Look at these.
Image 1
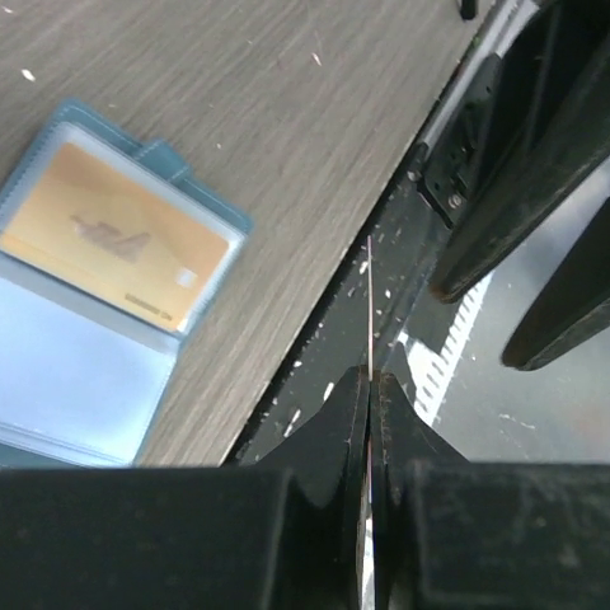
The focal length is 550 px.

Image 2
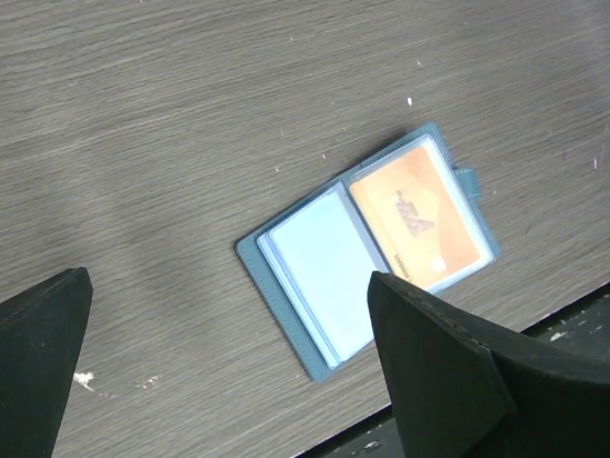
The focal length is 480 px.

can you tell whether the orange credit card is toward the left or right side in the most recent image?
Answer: right
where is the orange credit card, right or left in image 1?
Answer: left
